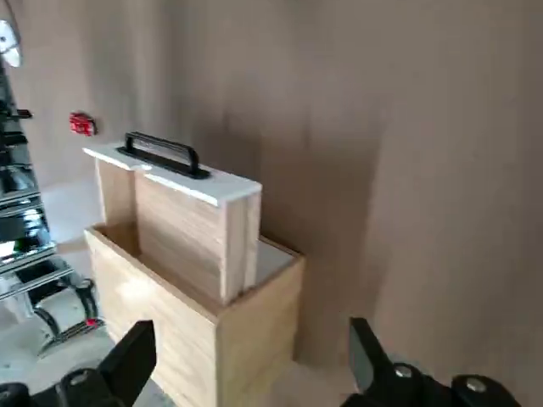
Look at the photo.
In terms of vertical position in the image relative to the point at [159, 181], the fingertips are further down.
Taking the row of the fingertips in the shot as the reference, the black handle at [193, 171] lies above it.
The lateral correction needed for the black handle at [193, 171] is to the left.
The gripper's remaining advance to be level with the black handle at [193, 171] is 0.289 m.
